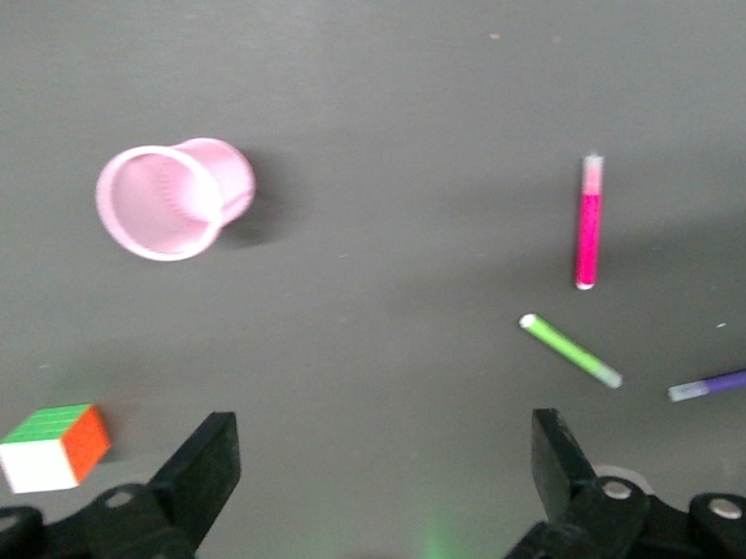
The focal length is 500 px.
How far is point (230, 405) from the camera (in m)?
0.554
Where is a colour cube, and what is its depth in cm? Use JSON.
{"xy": [53, 445], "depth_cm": 49.7}
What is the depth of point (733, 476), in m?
0.594
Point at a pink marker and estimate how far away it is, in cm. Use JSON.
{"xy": [590, 225], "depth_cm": 48.6}
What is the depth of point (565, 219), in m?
0.493
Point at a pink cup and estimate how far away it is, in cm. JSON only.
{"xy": [174, 199], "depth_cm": 47.4}
